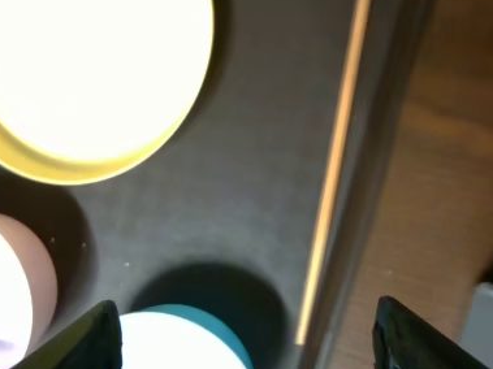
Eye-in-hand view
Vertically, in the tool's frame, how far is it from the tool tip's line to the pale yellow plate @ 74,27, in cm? 4.9 centimeters up
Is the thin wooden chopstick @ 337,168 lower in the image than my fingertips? no
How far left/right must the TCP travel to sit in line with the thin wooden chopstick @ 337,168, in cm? 5.7 centimeters right
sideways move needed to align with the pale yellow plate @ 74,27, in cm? 10.7 centimeters left
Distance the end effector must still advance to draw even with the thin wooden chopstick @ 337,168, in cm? 15.9 centimeters
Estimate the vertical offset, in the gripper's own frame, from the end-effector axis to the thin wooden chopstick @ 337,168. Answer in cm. 2.6 centimeters down
